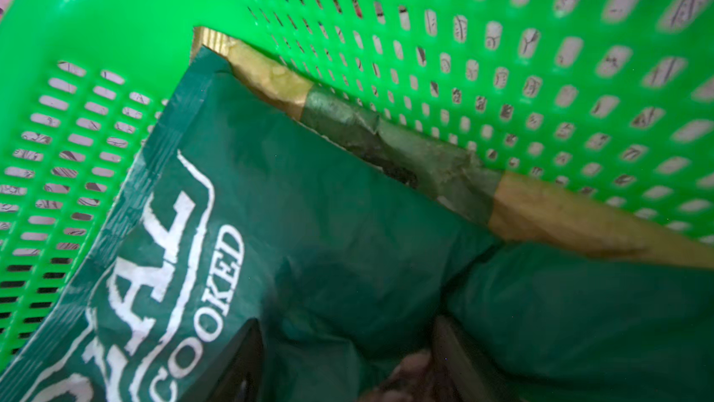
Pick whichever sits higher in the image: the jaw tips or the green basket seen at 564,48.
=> the green basket seen at 564,48
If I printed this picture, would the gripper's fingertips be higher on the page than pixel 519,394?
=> yes
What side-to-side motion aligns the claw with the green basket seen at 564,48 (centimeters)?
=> right 4.2 cm
